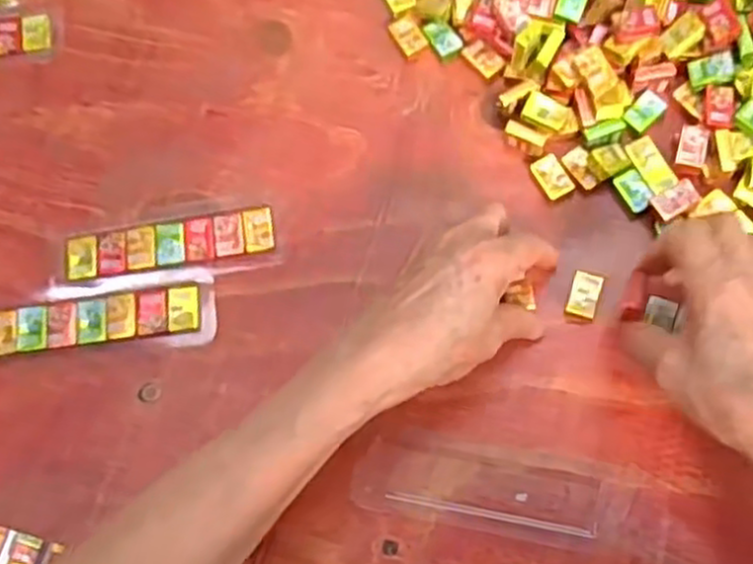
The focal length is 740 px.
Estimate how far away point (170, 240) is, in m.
0.43
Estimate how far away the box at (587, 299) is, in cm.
42.0
